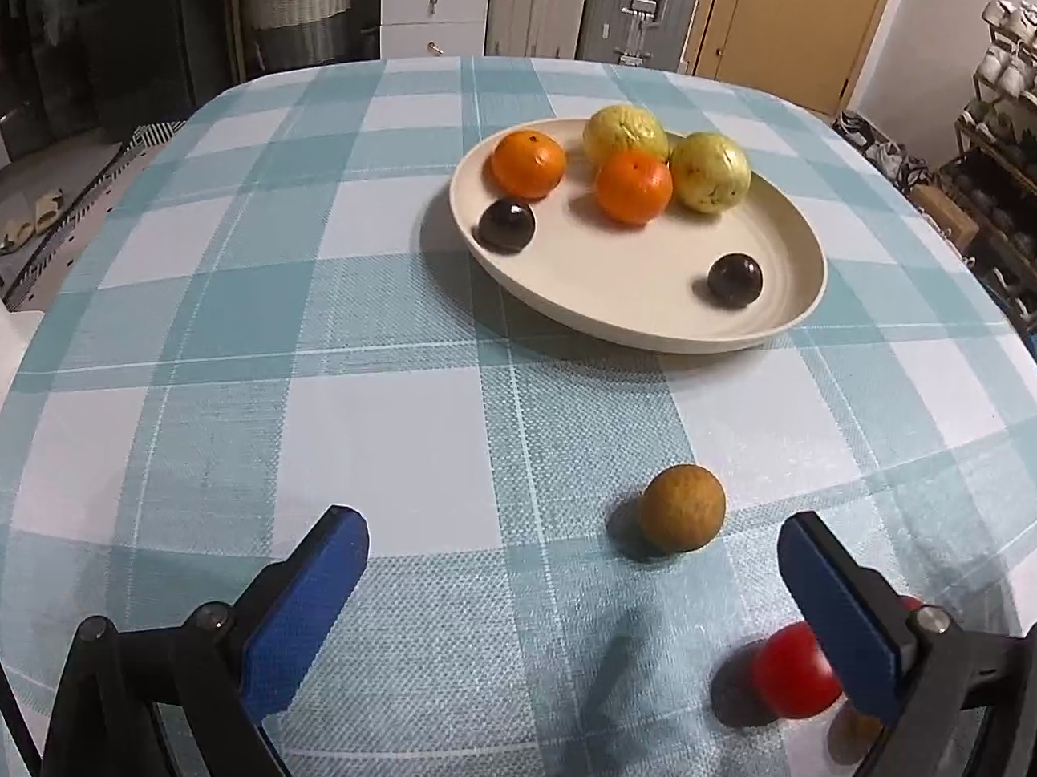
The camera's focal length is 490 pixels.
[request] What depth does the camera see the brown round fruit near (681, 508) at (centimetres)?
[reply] 16.2 cm
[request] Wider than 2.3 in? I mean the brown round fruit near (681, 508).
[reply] no
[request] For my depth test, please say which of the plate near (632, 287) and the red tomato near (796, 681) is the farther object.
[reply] the plate
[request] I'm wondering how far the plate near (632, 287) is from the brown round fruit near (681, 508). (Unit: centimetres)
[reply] 14.3 cm
